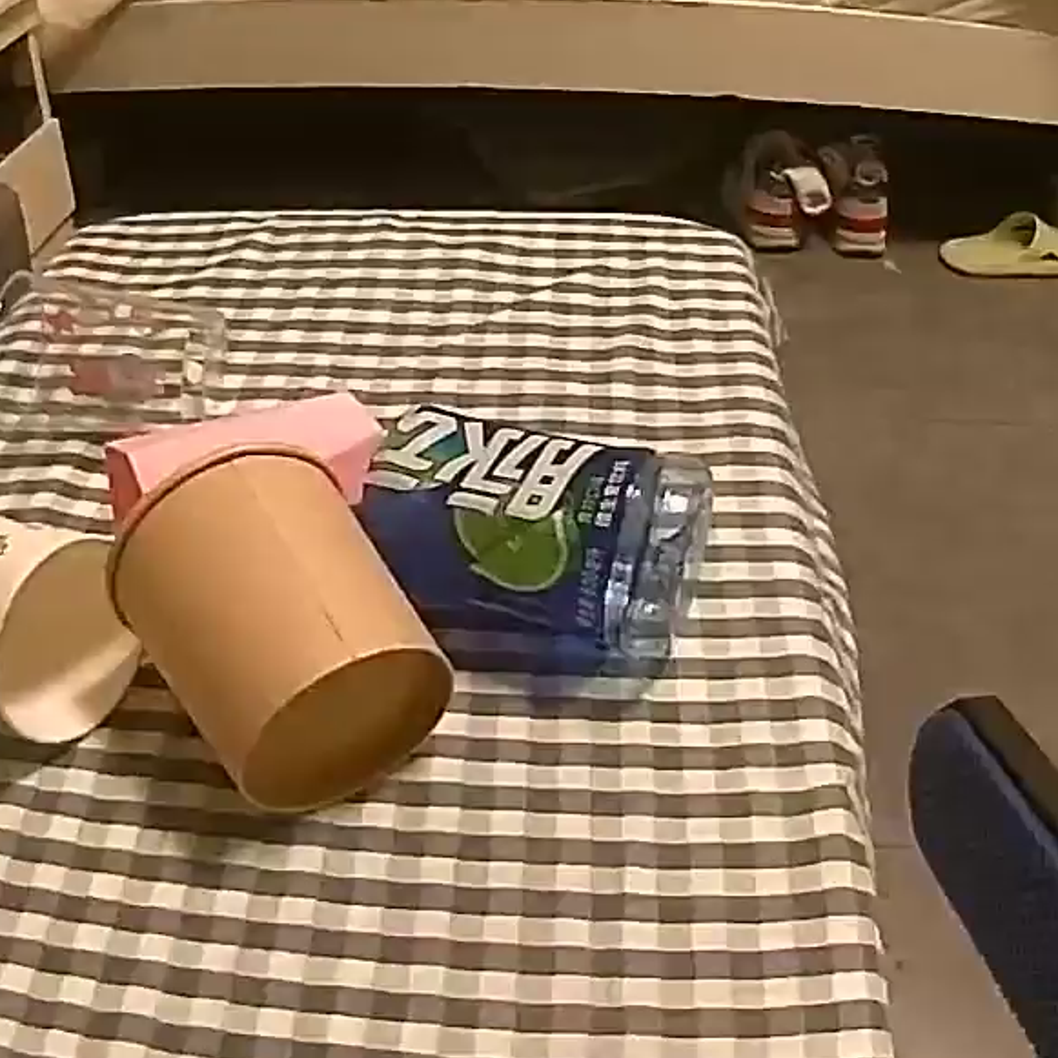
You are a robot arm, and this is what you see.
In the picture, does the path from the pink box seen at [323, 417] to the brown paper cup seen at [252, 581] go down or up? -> down
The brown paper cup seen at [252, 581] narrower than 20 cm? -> yep
